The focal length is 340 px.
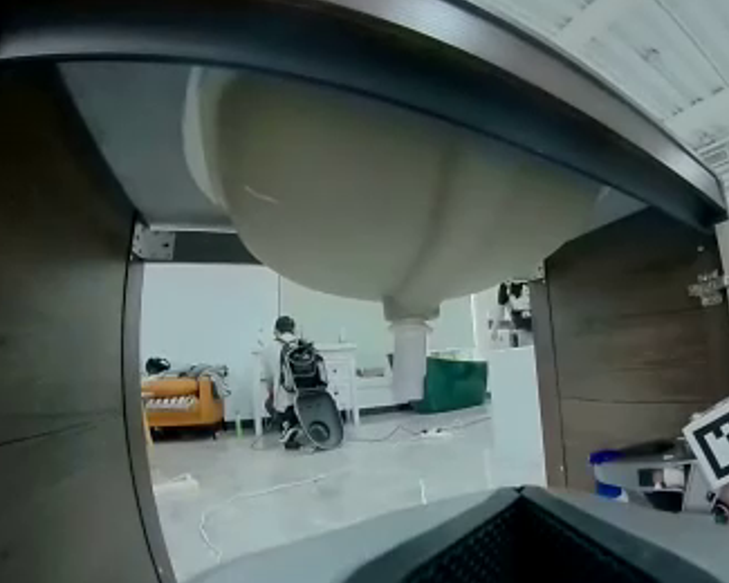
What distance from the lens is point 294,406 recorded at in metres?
2.455

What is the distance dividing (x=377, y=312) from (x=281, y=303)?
3.838ft

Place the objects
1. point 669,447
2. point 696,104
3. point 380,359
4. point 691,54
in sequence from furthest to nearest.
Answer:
point 380,359 → point 696,104 → point 691,54 → point 669,447

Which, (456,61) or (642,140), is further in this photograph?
(642,140)

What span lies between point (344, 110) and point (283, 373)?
8.308ft

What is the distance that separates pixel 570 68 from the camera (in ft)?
0.733

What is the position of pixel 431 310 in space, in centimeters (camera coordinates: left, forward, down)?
(-7.9, 40.6, 2.2)

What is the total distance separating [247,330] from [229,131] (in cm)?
389.2

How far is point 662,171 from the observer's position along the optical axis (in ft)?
0.830

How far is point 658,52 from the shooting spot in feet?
5.856

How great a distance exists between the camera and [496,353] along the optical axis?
1.713 meters

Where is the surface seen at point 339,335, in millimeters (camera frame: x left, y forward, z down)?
(308, 4289, 526)

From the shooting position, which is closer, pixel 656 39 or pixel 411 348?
pixel 411 348

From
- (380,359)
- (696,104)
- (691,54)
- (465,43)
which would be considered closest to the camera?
(465,43)

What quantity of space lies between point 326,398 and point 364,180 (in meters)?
2.392

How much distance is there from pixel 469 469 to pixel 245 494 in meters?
1.061

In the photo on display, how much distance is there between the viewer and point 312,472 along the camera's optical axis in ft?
5.807

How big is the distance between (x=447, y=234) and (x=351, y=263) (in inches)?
4.24

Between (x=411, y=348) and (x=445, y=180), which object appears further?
(x=411, y=348)

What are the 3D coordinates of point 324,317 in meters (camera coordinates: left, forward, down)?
(0.490, 4.302, 0.306)

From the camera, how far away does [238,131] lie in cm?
27.7

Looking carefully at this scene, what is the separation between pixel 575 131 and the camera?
0.225 m

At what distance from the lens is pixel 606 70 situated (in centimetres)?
216.7
